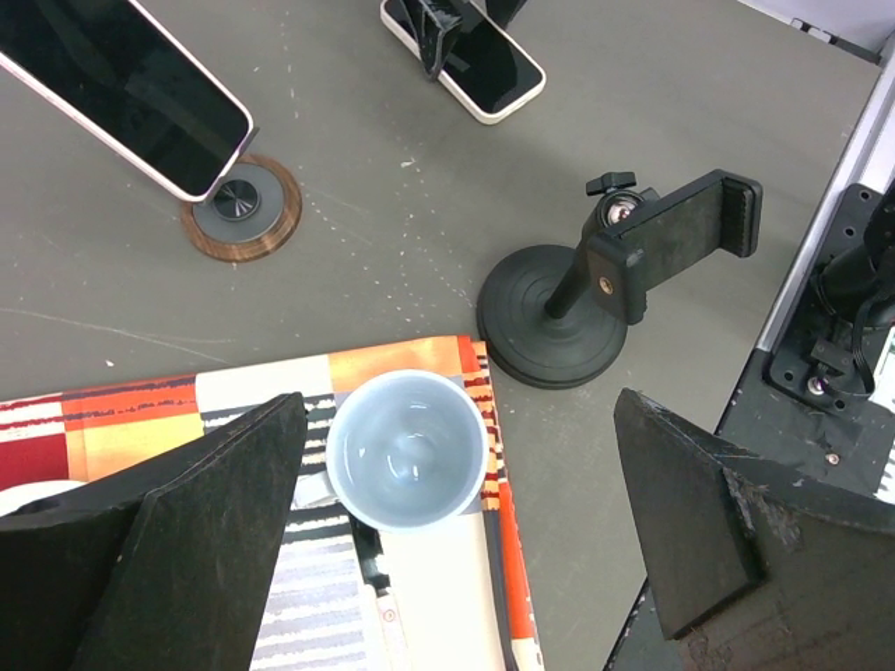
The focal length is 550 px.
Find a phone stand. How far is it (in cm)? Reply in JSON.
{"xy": [554, 336], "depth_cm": 39.4}
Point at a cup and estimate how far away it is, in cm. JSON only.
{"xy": [409, 436], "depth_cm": 36.3}
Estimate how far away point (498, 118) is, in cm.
46.3
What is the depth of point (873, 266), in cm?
35.3
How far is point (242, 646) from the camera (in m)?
0.108
